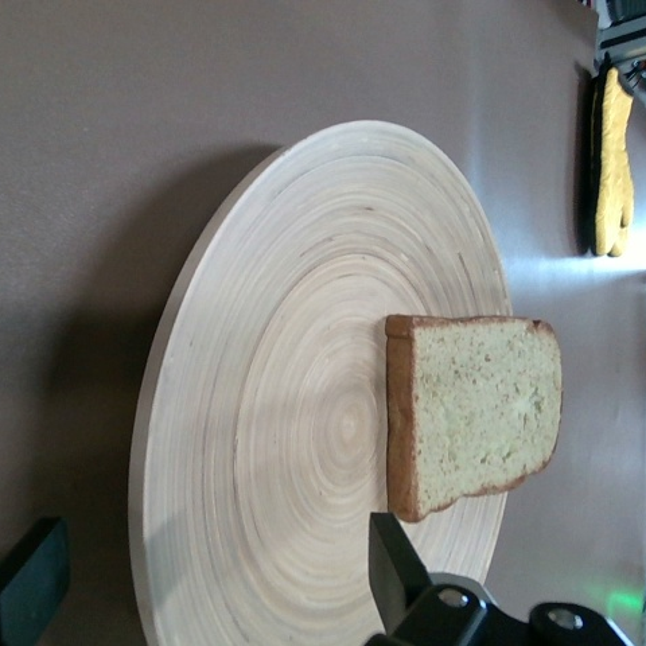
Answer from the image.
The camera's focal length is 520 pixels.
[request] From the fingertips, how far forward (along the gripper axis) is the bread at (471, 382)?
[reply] 14.9 cm
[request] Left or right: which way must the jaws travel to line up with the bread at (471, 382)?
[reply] Right
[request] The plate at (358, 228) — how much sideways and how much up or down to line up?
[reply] Right by 6.3 cm and up by 10.4 cm
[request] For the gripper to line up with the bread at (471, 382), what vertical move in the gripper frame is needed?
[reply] Up by 1.7 cm
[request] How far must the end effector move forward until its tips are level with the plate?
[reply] 10.8 cm
